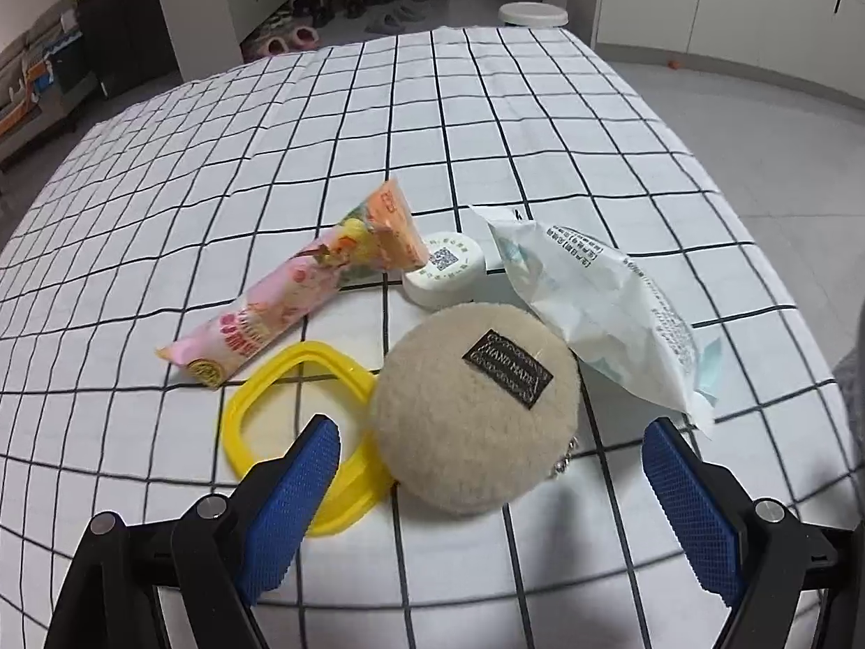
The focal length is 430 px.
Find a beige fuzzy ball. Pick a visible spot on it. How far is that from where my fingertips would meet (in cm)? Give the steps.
Where the fingertips would meet: pixel (491, 417), depth ~ 13.1 cm
Beige fuzzy ball: pixel (462, 441), depth ~ 11.2 cm
Forward = object depth - fingertip depth = 11.2 - 13.1 = -1.9 cm
Right of the fingertips ~ -0.8 cm
Down from the fingertips ~ 0.2 cm
Total distance = sqrt(forward**2 + right**2 + down**2) = sqrt((-1.9)**2 + (-0.8)**2 + 0.2**2) = 2.1 cm
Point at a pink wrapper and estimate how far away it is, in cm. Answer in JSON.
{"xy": [377, 237], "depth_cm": 16.7}
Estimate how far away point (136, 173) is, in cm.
27.5
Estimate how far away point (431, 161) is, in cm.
25.8
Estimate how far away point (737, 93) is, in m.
1.41
